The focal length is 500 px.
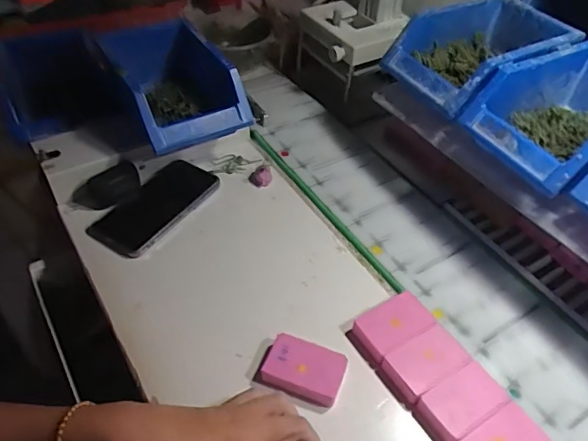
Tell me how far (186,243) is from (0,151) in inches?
15.16

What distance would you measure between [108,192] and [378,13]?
1.412ft

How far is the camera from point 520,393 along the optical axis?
0.443 meters

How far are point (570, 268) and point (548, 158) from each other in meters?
0.167

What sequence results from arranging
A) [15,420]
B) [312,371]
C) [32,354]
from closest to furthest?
[15,420] < [312,371] < [32,354]

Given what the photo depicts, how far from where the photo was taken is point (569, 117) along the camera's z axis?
51.7cm

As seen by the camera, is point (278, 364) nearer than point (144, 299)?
Yes

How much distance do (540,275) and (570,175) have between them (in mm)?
156

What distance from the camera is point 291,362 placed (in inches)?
17.28

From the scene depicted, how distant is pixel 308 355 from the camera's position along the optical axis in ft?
1.453

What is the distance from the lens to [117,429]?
0.345m

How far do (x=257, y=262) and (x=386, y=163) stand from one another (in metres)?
0.223

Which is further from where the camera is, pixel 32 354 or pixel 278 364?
pixel 32 354

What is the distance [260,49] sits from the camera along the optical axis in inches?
30.96

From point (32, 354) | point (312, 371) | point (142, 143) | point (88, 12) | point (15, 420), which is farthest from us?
point (32, 354)

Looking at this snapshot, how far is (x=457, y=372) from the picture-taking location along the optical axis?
1.425 ft

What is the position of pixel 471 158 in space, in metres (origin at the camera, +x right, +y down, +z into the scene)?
(0.181, -0.063, 0.512)

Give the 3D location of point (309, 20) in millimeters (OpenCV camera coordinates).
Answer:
(23, -290, 728)

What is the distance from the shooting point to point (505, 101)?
1.629 ft

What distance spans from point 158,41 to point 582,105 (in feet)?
1.649

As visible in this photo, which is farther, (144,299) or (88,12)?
(88,12)

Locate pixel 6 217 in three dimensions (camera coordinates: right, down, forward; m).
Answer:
(-0.460, -0.004, 0.804)

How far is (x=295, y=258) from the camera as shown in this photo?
0.537 metres
